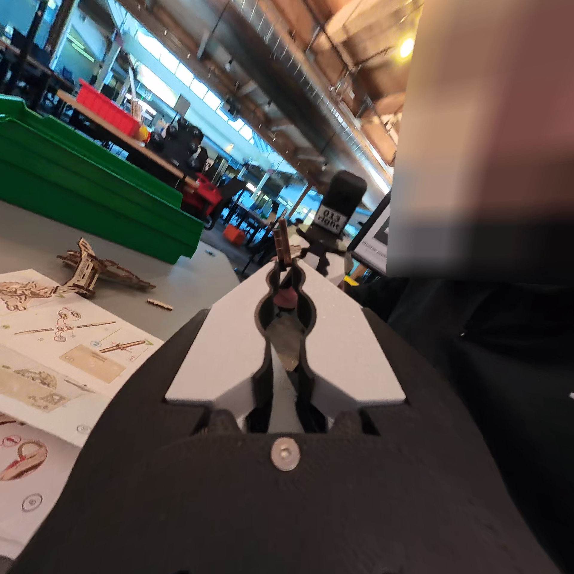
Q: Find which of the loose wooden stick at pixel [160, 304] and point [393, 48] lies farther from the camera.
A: Point [393, 48].
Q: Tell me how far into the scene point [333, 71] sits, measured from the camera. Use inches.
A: Approximately 146.1 inches.
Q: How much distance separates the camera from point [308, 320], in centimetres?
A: Approximately 9.9 centimetres.
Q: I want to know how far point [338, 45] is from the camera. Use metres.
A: Approximately 3.384 metres.
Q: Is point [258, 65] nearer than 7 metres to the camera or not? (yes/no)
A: Yes.
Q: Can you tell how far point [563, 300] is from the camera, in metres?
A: Approximately 0.233 metres.
